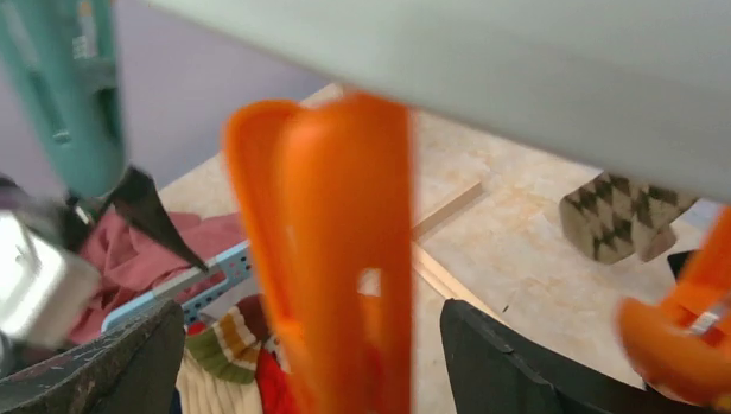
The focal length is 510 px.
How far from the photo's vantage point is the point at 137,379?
4.12 inches

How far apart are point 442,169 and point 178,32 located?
1.429 feet

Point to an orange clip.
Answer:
[336,293]

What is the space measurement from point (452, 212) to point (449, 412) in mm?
255

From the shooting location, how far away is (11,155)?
0.695 meters

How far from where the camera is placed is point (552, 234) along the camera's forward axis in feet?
1.999

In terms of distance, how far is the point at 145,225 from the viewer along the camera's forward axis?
0.301 metres

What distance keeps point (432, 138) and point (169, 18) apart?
41.9cm

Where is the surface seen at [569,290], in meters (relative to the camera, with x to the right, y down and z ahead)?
(0.215, 0.089, 0.556)

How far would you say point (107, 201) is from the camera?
257mm

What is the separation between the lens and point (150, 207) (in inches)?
11.53

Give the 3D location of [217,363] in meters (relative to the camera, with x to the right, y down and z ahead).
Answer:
(-0.135, 0.142, 0.450)

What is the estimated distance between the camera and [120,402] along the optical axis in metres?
0.096

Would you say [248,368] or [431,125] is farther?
[431,125]

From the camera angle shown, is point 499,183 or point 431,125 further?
point 431,125

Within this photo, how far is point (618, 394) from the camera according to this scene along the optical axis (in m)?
0.081

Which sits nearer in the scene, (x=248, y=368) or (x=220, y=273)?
(x=248, y=368)

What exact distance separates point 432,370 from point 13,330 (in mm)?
408
